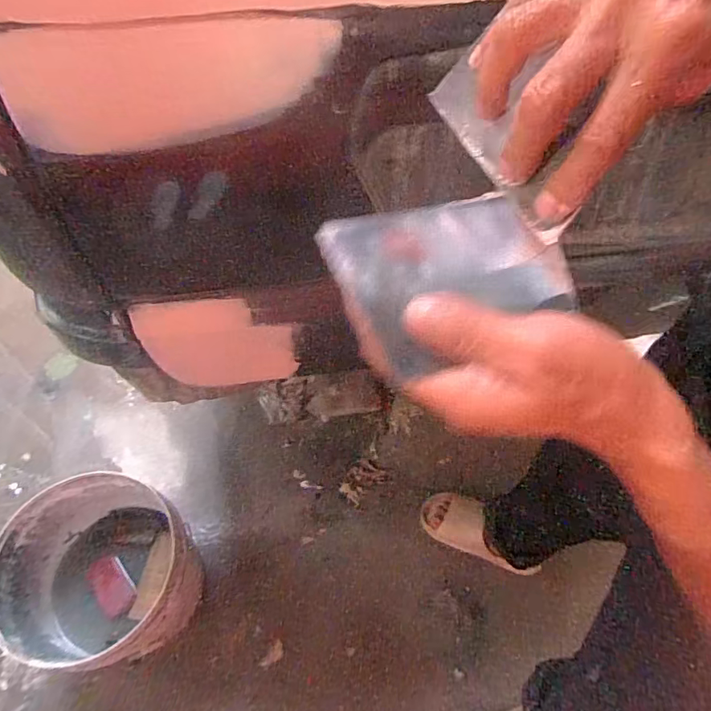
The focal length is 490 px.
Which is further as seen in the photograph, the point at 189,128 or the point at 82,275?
the point at 82,275

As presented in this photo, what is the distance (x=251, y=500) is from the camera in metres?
1.198

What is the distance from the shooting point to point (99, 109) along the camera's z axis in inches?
14.45

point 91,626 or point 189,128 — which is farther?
point 91,626

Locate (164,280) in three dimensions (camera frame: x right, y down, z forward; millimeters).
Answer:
(-207, -81, 535)

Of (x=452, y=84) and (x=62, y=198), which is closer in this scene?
(x=452, y=84)

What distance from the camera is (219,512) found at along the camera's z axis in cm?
117.6

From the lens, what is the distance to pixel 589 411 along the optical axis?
20.6 centimetres

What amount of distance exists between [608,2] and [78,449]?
1381mm

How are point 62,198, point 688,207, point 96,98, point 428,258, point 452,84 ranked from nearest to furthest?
point 428,258 → point 452,84 → point 96,98 → point 62,198 → point 688,207

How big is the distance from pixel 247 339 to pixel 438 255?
1.374ft

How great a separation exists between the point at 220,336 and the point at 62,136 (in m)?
0.285

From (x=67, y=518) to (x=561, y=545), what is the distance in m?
1.003

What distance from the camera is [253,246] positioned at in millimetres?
521

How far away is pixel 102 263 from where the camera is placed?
19.51 inches

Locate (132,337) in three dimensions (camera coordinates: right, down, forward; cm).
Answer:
(-26.9, -2.3, 59.7)

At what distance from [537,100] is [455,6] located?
0.667 ft

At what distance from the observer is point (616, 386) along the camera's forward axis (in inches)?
8.18

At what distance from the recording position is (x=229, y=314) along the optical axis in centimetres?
59.5

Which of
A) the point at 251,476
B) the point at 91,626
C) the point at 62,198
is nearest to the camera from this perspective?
the point at 62,198

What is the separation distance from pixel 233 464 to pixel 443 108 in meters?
1.102

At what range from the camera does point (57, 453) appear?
125.5 centimetres

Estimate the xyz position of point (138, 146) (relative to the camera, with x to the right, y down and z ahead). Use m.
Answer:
(-0.173, -0.167, 0.392)
